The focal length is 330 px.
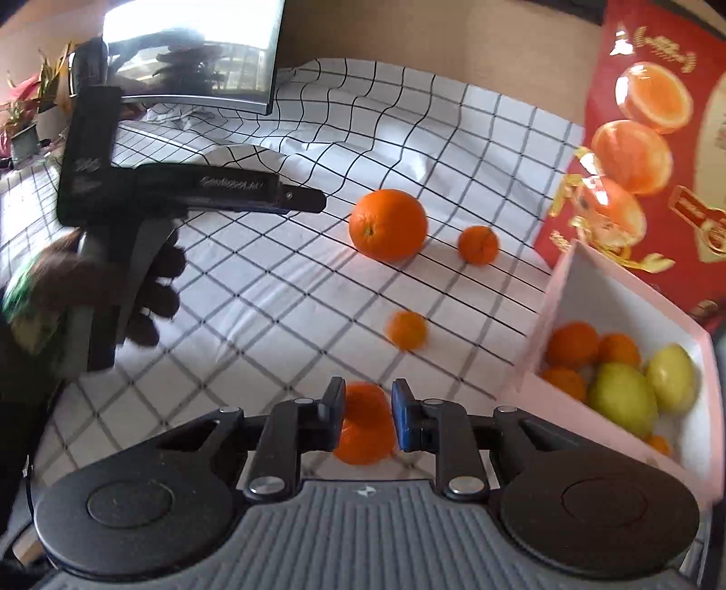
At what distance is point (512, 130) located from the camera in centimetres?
36.6

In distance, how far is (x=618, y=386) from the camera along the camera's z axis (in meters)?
0.185

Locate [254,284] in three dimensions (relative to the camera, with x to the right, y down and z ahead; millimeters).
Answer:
(-99, -18, 292)

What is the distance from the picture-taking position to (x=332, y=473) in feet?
0.609

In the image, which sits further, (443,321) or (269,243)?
(269,243)

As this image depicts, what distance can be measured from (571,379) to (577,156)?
0.248 m

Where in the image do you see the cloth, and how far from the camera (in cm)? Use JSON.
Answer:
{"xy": [317, 150], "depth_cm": 43.3}

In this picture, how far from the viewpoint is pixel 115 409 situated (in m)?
0.187

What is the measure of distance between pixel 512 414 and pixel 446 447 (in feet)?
0.089

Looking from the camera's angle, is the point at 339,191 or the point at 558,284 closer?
the point at 558,284

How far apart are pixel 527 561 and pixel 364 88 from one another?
54.8 centimetres

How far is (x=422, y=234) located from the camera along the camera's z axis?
304mm

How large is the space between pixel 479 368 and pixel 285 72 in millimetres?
530

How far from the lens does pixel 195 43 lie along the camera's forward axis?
38.1 centimetres

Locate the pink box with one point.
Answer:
(563, 290)

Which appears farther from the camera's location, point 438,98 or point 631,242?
point 438,98

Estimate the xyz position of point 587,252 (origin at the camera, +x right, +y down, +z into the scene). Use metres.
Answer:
(0.221, -0.052, 0.283)

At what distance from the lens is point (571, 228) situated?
321 millimetres

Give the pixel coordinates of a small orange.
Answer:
(365, 427)

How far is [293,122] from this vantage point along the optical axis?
47.9 centimetres
